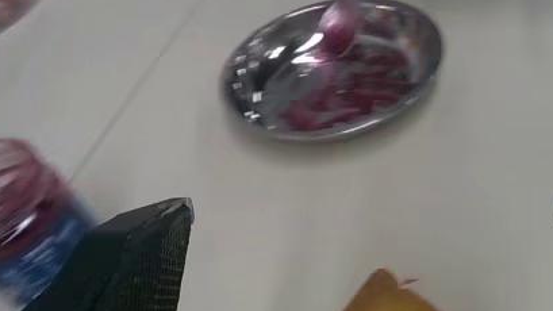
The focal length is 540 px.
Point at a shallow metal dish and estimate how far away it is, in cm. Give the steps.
Position in the image: (276, 69)
Edges: (224, 80), (439, 60)
Apparent span = √((439 − 224)² + (80 − 60)²) = 216 px
True span ≈ 13.3 cm
Distance from the camera = focal length × true span ÷ apparent span = 540 × 13.3 ÷ 216 = 33.2 cm
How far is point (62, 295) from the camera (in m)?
0.065
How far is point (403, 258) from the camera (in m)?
0.250
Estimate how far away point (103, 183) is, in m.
0.335
